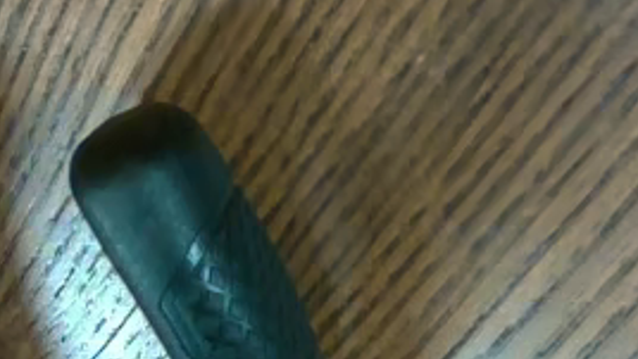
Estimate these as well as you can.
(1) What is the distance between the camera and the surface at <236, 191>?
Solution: It's roughly 7.6 centimeters from the lens.
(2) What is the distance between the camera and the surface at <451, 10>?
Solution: It's roughly 7.6 centimeters from the lens.
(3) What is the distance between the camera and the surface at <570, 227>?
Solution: It's roughly 8.3 centimeters from the lens.
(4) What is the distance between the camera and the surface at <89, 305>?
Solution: It's roughly 9.1 centimeters from the lens.
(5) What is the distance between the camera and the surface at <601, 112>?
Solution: It's roughly 7.8 centimeters from the lens.
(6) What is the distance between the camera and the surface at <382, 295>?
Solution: It's roughly 8.7 centimeters from the lens.
